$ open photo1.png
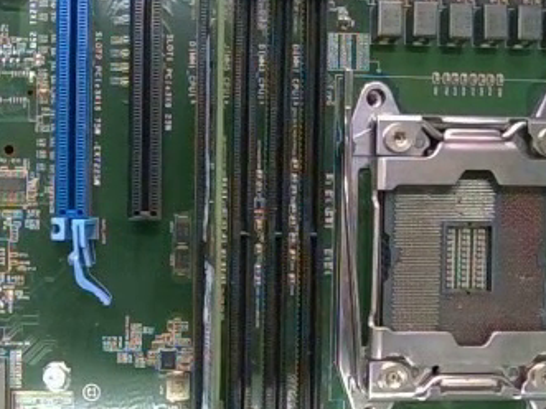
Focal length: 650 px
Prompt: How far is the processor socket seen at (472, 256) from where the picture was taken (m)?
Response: 0.200

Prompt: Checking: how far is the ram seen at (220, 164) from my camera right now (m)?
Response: 0.188

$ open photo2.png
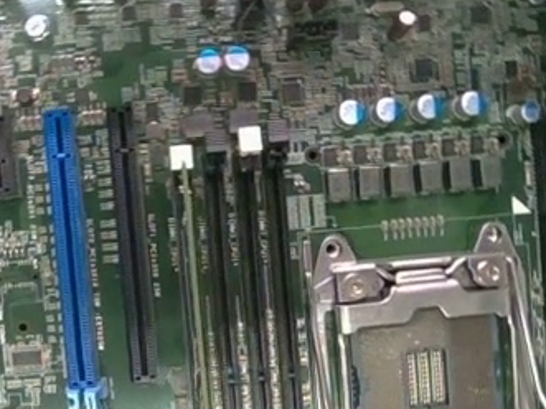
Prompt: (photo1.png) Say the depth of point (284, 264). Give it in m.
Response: 0.193

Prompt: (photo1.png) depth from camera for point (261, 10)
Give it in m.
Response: 0.194

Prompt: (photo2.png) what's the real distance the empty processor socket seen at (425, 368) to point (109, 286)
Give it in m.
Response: 0.112

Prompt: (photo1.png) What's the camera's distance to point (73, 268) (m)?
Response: 0.184

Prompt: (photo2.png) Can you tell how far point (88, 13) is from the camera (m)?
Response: 0.216

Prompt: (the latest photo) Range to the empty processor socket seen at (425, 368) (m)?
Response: 0.228

